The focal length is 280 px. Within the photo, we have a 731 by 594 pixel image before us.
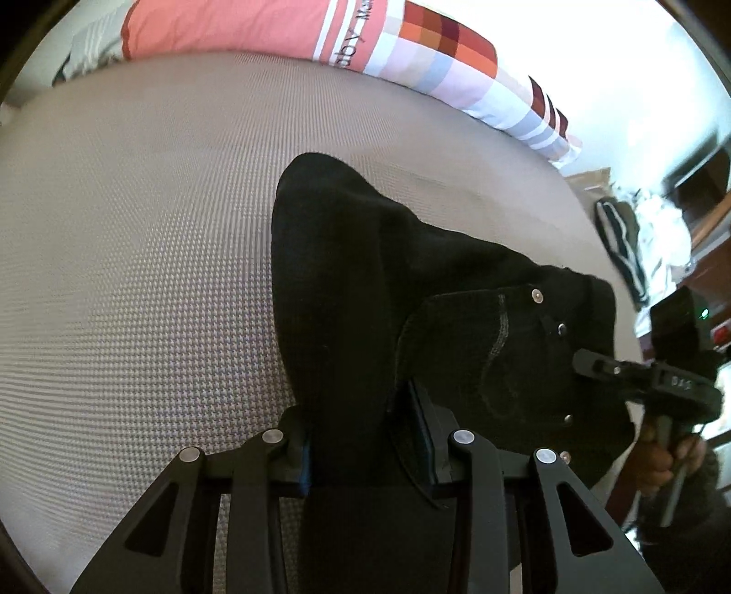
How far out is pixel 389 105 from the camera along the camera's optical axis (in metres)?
0.28

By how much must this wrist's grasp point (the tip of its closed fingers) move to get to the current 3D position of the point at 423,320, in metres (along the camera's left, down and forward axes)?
(-0.028, -0.029, 0.005)

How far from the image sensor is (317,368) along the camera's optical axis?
0.338 feet

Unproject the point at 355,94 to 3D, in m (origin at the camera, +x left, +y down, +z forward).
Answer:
(0.012, -0.254, 0.265)

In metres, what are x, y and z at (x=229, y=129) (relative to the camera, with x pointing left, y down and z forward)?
(0.108, -0.142, 0.171)

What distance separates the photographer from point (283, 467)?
0.223 ft

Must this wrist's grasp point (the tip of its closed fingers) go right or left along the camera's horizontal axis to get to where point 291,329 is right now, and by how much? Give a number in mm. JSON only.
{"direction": "left", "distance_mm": 29}

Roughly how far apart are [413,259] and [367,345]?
52mm

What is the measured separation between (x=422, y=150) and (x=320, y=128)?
0.11 meters

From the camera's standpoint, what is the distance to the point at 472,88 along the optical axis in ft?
1.04

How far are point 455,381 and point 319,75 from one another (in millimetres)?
369

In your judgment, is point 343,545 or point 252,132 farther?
point 252,132

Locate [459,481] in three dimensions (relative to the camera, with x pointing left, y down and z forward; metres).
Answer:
(-0.025, 0.046, 0.062)

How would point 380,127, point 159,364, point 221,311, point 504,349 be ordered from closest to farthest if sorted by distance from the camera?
point 159,364 < point 221,311 < point 504,349 < point 380,127

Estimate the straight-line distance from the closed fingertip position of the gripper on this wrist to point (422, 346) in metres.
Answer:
0.03

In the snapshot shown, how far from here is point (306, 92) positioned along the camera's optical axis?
231 mm

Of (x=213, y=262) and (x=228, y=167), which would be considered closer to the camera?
(x=213, y=262)

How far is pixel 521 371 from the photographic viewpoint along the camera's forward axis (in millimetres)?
150

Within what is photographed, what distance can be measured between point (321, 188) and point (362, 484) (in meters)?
0.12

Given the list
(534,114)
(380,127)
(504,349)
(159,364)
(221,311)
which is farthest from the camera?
(534,114)

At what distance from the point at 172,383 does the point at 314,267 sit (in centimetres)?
8.4

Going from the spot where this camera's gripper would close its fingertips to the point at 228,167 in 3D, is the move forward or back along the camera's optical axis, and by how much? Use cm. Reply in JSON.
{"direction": "forward", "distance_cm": 2.7}

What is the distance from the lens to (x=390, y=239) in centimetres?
12.7

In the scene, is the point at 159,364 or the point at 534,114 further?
the point at 534,114

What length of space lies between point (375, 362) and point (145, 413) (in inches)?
4.20

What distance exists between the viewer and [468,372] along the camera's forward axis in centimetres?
14.0

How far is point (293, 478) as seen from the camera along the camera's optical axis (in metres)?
0.06
